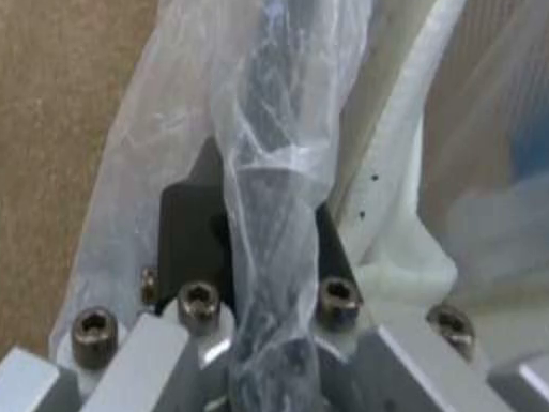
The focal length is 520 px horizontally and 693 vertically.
1. For this image, determine the depth of the spot at column 54, row 178.
38.6 cm
2. For this image, determine the depth of the spot at column 63, row 56.
41.4 cm
3. For this image, determine the depth of the spot at column 48, row 116.
39.7 cm
4. For this image, determine the depth of the spot at column 86, row 45.
42.2 cm
5. For this image, determine the depth of the spot at column 17, row 90.
39.5 cm
6. For this image, determine the depth of the spot at column 202, row 195.
12.3 cm
7. Distance of the spot at column 35, row 128 from the lens?
39.1 cm
